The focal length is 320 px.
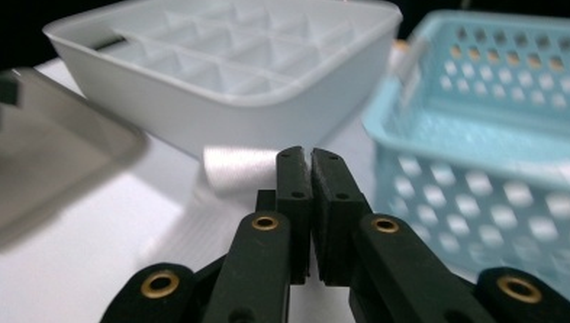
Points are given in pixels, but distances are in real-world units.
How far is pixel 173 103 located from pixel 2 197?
0.159 metres

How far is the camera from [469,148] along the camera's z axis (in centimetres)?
26.3

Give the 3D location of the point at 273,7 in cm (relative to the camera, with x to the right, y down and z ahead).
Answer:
(-1.5, -20.0, 41.0)

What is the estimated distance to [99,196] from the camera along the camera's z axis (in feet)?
0.801

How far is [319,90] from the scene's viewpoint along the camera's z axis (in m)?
0.225

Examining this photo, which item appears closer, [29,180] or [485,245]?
[485,245]

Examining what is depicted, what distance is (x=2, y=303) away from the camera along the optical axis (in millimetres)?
182

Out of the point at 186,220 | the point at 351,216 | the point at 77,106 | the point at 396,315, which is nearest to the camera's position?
the point at 396,315

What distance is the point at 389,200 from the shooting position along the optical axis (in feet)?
0.559

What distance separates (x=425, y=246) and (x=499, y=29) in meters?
0.281

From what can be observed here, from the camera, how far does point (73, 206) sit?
0.776 feet

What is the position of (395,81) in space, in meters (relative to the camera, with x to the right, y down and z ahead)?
(0.065, -0.047, 0.188)

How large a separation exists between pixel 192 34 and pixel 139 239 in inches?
11.42

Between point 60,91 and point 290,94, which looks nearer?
point 290,94

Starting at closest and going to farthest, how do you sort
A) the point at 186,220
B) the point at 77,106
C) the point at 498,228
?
the point at 498,228 < the point at 186,220 < the point at 77,106

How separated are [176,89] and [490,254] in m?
0.210

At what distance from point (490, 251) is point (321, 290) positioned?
89 mm

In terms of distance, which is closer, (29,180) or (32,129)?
(29,180)

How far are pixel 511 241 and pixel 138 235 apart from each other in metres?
0.217

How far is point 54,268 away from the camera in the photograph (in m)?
0.197

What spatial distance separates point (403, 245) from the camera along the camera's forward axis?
2.54 inches

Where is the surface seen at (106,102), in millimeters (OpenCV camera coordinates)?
(-181, -61, 317)

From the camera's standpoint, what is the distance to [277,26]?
0.418 m
